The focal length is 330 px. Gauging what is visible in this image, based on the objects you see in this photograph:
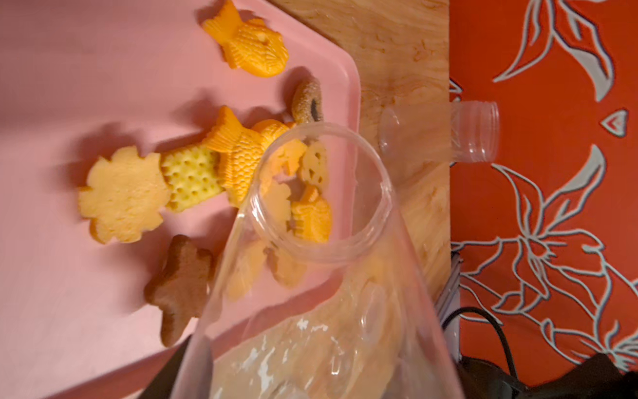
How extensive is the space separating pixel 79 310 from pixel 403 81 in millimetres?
431

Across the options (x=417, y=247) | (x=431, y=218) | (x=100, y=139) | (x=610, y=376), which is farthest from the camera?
(x=431, y=218)

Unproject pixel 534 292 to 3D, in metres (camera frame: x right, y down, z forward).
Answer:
(0.464, 0.182, 0.752)

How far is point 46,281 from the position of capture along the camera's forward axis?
0.474 feet

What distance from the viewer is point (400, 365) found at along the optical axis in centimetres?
8.6

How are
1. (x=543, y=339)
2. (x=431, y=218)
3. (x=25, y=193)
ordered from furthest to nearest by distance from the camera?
(x=543, y=339)
(x=431, y=218)
(x=25, y=193)

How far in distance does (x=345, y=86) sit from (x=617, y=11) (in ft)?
1.767

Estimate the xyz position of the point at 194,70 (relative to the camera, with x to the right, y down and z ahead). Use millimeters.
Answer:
(-76, -74, 190)

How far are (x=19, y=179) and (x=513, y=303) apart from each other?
89.4 centimetres

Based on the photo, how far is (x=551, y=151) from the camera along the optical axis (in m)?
0.648

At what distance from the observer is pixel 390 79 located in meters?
0.421

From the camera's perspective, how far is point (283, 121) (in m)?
0.258

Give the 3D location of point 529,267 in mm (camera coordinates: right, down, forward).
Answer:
(450, 132, 744)

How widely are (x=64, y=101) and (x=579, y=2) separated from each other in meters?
0.751

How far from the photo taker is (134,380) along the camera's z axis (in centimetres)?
18.2

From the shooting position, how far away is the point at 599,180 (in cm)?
62.2

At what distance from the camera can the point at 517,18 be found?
60.7 centimetres

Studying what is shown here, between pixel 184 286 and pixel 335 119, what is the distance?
20.1 centimetres

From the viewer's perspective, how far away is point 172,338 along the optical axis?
0.184 metres

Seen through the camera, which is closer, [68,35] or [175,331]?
[68,35]

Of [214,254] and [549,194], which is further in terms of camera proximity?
[549,194]

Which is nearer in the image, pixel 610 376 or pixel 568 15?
pixel 610 376

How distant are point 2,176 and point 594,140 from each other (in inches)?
31.18
